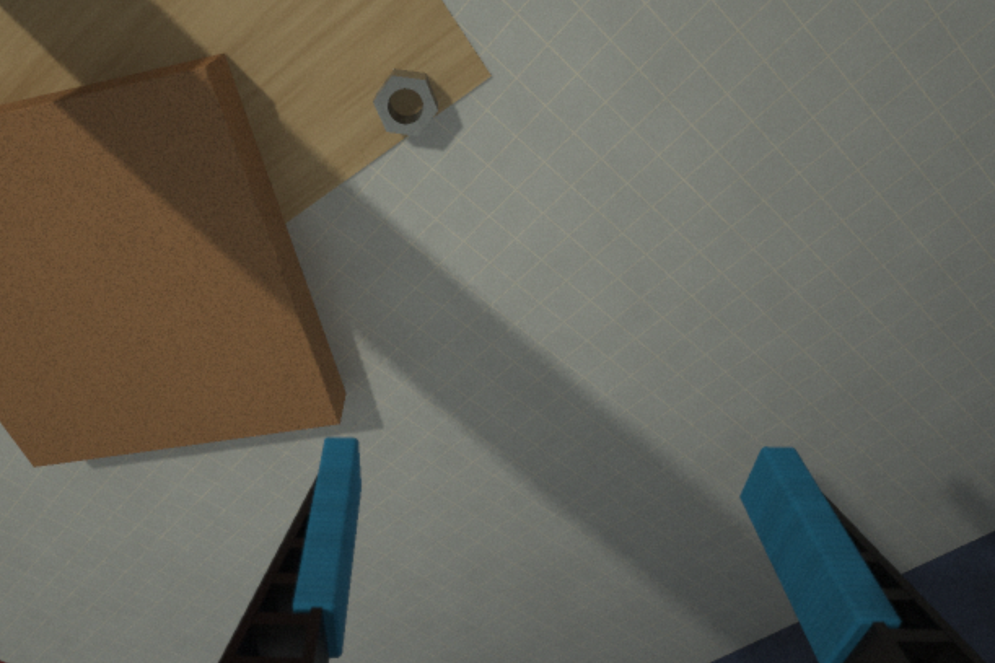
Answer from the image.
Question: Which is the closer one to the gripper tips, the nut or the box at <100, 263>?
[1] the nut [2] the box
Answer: [1]

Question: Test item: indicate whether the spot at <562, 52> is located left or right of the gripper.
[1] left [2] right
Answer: [2]

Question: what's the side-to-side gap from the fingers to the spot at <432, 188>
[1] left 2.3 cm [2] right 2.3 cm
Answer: [1]

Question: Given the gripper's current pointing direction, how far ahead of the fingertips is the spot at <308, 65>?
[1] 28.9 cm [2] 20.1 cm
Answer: [1]

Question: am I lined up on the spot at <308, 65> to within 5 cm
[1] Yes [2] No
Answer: [2]

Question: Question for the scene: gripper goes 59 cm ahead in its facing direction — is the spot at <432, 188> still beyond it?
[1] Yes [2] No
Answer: [2]

